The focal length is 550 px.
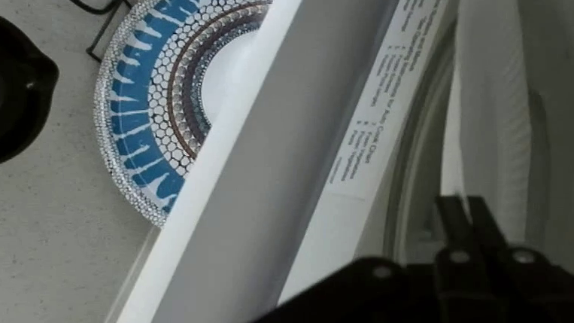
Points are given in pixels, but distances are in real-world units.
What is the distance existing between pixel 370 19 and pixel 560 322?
8.72 inches

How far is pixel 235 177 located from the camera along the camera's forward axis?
0.24 meters

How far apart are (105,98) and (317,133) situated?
0.52 meters

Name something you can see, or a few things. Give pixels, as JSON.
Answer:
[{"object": "glass turntable", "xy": [417, 135]}, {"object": "small white plate", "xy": [493, 91]}]

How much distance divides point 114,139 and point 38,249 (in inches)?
6.40

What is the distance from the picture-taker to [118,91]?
73.3 centimetres

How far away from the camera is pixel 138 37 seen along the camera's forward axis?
2.479 feet

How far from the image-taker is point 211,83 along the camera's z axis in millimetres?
722

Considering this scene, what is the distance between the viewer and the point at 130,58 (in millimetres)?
747

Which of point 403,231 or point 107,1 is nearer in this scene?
point 403,231

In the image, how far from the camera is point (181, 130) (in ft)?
2.30

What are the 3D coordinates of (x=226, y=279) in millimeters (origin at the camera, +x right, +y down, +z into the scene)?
(-25, 51, 240)

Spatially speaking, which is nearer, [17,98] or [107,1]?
[17,98]

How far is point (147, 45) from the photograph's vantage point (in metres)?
0.75

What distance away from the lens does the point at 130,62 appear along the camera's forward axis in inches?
29.36

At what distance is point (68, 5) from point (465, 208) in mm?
665

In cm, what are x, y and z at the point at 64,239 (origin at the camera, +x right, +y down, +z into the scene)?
(-27.8, 9.8, 73.5)
